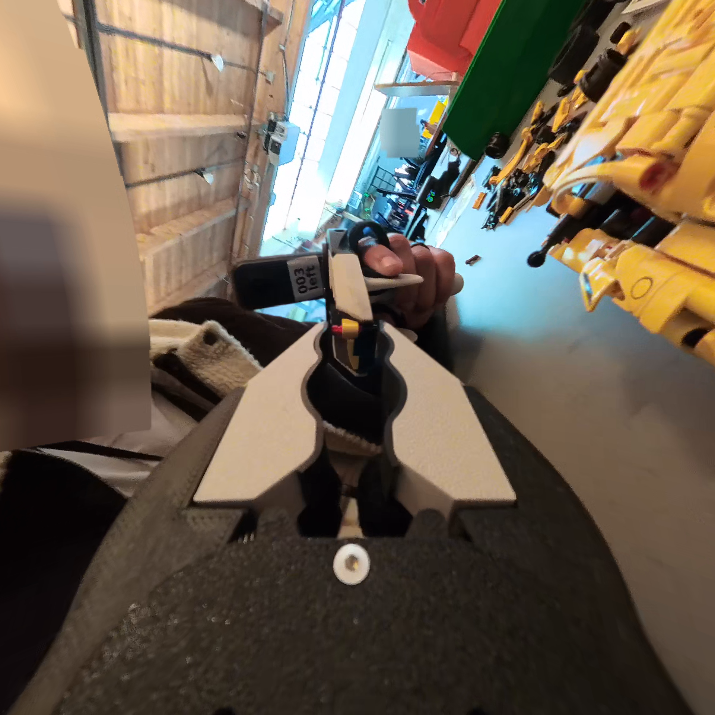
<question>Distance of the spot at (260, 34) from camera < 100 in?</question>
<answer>no</answer>
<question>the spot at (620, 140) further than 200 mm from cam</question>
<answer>no</answer>
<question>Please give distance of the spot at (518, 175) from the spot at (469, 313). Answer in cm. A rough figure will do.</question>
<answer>17 cm</answer>
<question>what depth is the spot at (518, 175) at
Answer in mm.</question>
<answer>335 mm</answer>
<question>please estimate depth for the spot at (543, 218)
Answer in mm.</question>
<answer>253 mm</answer>
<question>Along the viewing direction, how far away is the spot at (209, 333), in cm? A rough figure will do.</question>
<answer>30 cm</answer>
